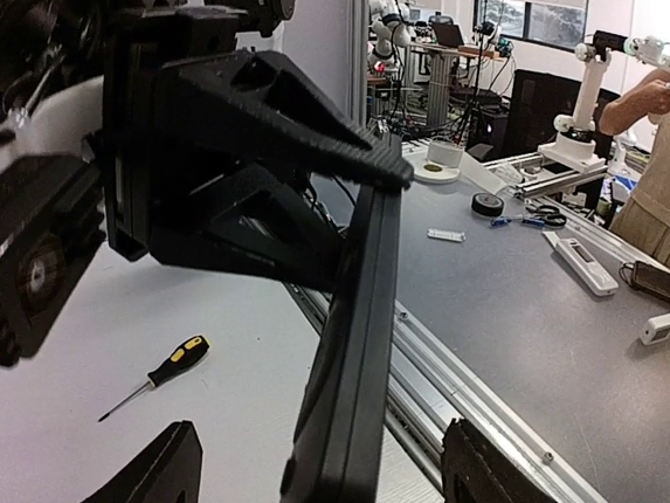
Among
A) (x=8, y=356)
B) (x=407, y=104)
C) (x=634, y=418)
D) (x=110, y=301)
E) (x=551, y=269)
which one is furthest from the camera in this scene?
(x=407, y=104)

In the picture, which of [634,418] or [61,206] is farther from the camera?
[634,418]

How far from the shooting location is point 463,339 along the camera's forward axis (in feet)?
1.51

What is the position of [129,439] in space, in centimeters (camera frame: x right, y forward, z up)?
(-21.0, 34.2, -19.5)

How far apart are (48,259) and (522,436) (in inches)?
16.15

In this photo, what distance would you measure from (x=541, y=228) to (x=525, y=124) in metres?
1.10

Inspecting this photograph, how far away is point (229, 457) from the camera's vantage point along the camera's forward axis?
0.34 meters

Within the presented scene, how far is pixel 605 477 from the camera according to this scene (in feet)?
0.95

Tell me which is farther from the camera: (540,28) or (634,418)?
(540,28)

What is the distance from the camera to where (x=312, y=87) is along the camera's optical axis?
138mm

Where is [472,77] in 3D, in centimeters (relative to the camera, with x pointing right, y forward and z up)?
(121.2, 310.4, 149.8)

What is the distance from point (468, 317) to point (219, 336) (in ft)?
1.04

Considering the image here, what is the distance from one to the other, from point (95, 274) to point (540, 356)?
0.66 m

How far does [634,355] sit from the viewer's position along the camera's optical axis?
1.369ft

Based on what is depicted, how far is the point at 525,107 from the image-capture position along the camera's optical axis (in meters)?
1.52

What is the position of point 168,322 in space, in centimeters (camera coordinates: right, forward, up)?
(-21.8, 48.9, -9.4)

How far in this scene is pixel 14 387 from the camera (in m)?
0.37

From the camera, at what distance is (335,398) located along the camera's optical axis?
6.5 centimetres

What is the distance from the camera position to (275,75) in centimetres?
13.3

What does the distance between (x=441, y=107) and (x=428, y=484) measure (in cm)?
326.4

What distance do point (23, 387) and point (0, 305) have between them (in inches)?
18.43

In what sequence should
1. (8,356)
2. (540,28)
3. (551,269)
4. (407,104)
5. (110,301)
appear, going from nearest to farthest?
1. (8,356)
2. (110,301)
3. (551,269)
4. (407,104)
5. (540,28)
